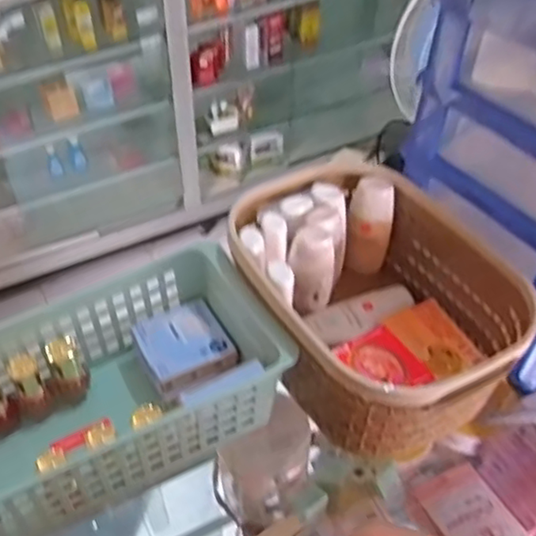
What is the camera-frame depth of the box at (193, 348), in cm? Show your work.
Edge pixels: (146, 370), (225, 331)
Real span across the line of sight ≈ 7.1 cm
Span in pixels = √((225 − 146)² + (370 − 331)²) = 88 px
Focal length ≈ 630 px
Depth = focal length × real span / span in pixels = 630 × 7.1 / 88 = 50.8 cm
